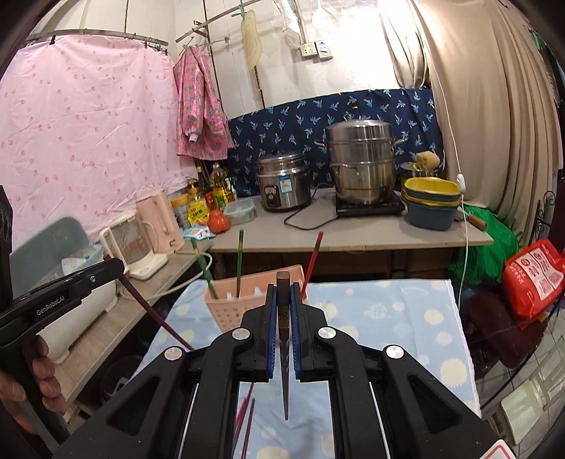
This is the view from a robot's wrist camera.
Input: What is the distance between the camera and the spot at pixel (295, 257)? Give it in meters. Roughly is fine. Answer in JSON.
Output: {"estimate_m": 0.88}
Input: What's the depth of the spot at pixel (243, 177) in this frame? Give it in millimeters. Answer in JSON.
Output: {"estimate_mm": 1350}
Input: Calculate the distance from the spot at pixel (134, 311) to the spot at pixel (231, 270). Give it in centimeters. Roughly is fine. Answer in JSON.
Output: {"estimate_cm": 57}
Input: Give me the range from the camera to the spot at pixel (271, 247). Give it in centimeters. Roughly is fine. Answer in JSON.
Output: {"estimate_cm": 75}
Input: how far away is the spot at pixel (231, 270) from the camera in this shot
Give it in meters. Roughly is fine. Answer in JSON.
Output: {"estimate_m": 1.02}
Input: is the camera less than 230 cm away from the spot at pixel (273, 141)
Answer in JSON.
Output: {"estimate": true}
